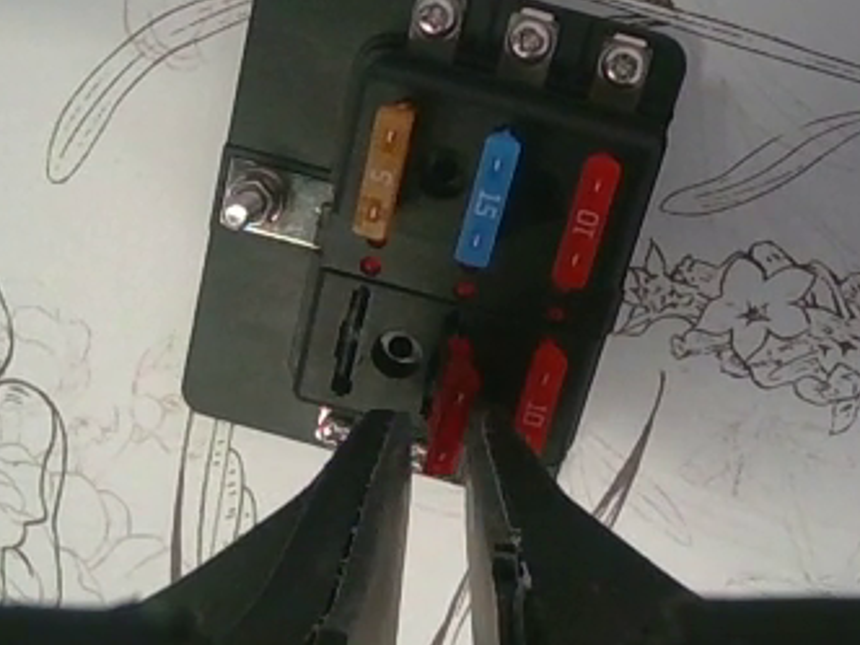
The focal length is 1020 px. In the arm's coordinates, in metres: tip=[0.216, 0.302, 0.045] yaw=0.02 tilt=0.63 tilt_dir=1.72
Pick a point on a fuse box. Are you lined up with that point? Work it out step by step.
Fuse box: at (446, 146)
Going straight down, the gripper lands at: (421, 410)
Offset right in the picture ≈ 0.004 m
Offset up in the picture ≈ 0.041 m
Picture right, in the arm's axes = (cos(yaw), sin(yaw)) = (cos(0.02), sin(0.02)) = (1.000, 0.020)
Picture up, in the arm's axes = (-sin(yaw), cos(yaw)) = (-0.020, 1.000)
Move = offset right × picture right + offset up × picture up = 0.004 × (1.000, 0.020) + 0.041 × (-0.020, 1.000) = (0.003, 0.041) m
Goal = tip + move = (0.216, 0.302) + (0.003, 0.041) = (0.219, 0.343) m
Distance to move = √(0.003² + 0.041²) = 0.041 m
Lined up (within 0.02 m)? 0.041 ≥ 0.02, so no
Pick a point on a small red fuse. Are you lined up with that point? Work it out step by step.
Small red fuse: at (602, 172)
Going straight down, the gripper lands at: (421, 410)
Offset right in the picture ≈ 0.027 m
Offset up in the picture ≈ 0.038 m
Picture right, in the arm's axes = (cos(yaw), sin(yaw)) = (cos(0.02), sin(0.02)) = (1.000, 0.020)
Picture up, in the arm's axes = (-sin(yaw), cos(yaw)) = (-0.020, 1.000)
Move = offset right × picture right + offset up × picture up = 0.027 × (1.000, 0.020) + 0.038 × (-0.020, 1.000) = (0.026, 0.039) m
Goal = tip + move = (0.216, 0.302) + (0.026, 0.039) = (0.242, 0.341) m
Distance to move = √(0.026² + 0.039²) = 0.047 m
Lined up (within 0.02 m)? 0.047 ≥ 0.02, so no
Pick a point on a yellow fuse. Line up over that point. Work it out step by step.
Yellow fuse: at (395, 120)
Going straight down, the gripper lands at: (421, 410)
Offset right in the picture ≈ -0.003 m
Offset up in the picture ≈ 0.045 m
Picture right, in the arm's axes = (cos(yaw), sin(yaw)) = (cos(0.02), sin(0.02)) = (1.000, 0.020)
Picture up, in the arm's axes = (-sin(yaw), cos(yaw)) = (-0.020, 1.000)
Move = offset right × picture right + offset up × picture up = -0.003 × (1.000, 0.020) + 0.045 × (-0.020, 1.000) = (-0.004, 0.045) m
Goal = tip + move = (0.216, 0.302) + (-0.004, 0.045) = (0.212, 0.347) m
Distance to move = √((-0.004)² + 0.045²) = 0.045 m
Lined up already (within 0.02 m)? 0.045 ≥ 0.02, so no
